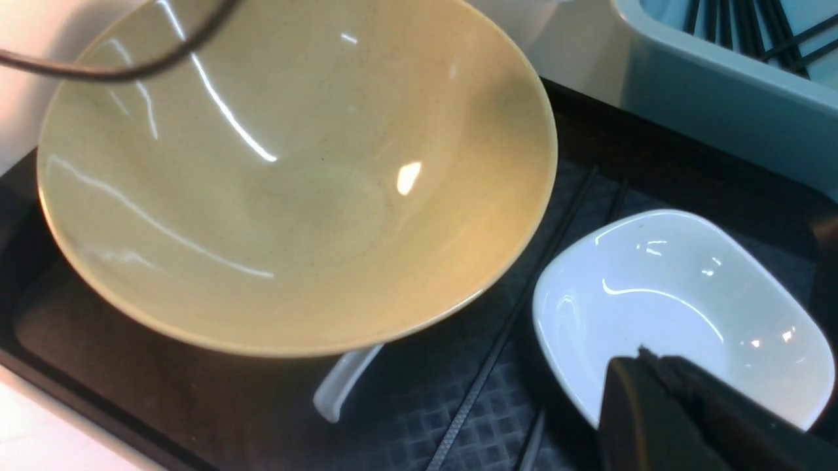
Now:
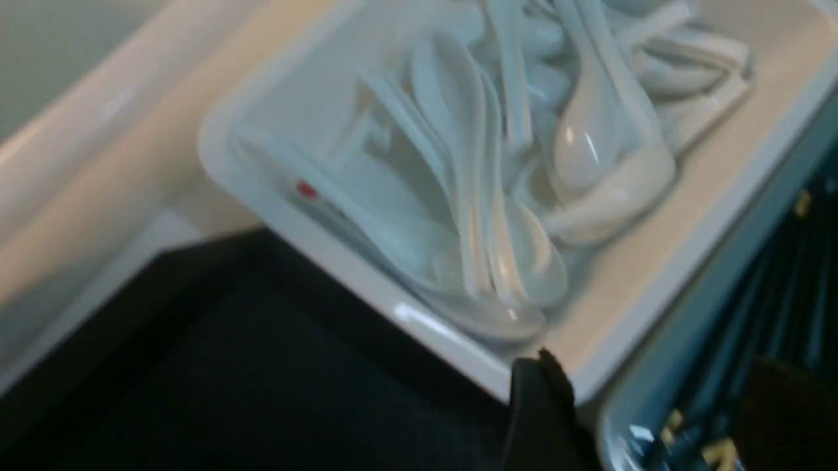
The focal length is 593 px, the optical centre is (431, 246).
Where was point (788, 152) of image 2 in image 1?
out of view
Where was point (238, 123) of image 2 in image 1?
out of view
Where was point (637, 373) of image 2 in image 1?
out of view
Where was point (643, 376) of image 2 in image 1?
out of view
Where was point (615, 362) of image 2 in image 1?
out of view
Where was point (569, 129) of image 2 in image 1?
out of view
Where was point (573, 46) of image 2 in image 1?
out of view
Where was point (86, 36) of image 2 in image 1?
out of view
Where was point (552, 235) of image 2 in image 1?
out of view
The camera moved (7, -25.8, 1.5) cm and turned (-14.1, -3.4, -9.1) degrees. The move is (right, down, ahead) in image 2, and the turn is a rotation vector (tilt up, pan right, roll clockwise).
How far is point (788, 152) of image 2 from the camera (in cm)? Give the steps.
Match in image 1: out of view, so can't triangulate
Depth by eye ≈ 29.4 cm
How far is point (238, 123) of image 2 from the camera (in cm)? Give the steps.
Match in image 1: out of view, so can't triangulate
Depth by eye ≈ 28.3 cm
